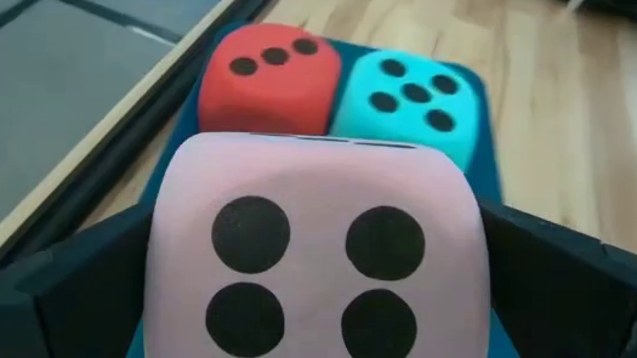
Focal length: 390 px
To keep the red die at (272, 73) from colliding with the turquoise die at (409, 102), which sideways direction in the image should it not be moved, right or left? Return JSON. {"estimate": "right"}
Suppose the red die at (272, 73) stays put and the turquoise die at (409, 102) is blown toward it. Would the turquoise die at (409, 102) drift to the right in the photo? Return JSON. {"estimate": "no"}
